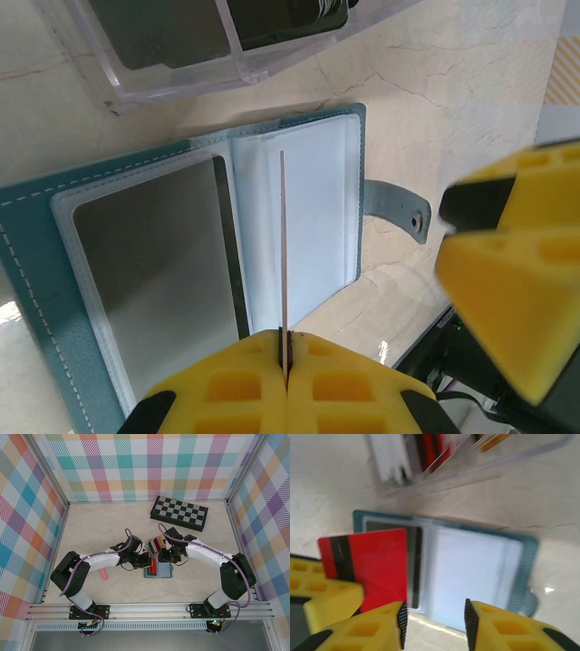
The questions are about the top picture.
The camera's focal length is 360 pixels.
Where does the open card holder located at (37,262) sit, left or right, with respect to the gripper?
left
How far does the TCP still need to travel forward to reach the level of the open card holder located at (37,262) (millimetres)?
7 millimetres
